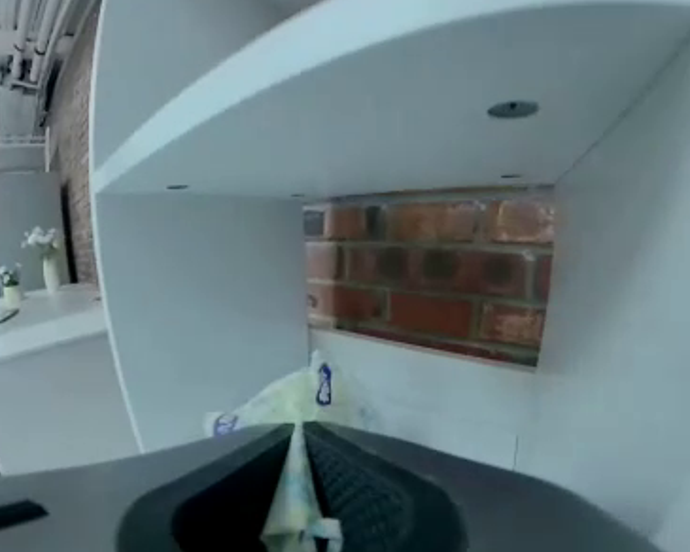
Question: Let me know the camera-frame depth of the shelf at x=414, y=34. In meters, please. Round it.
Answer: Around 0.04 m.

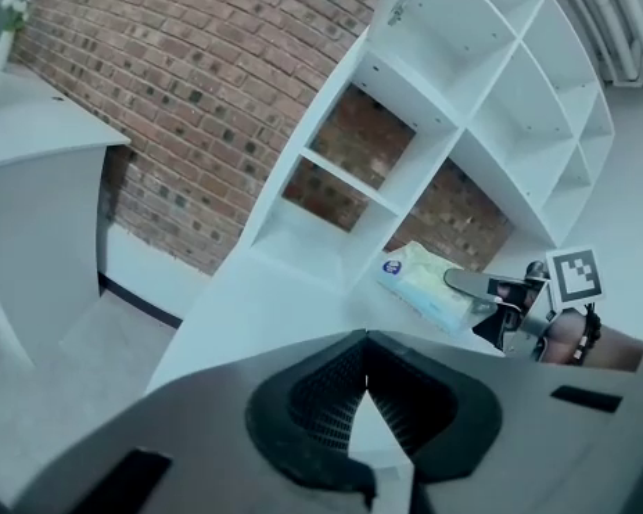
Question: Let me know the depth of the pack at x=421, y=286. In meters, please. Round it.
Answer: Around 0.25 m.

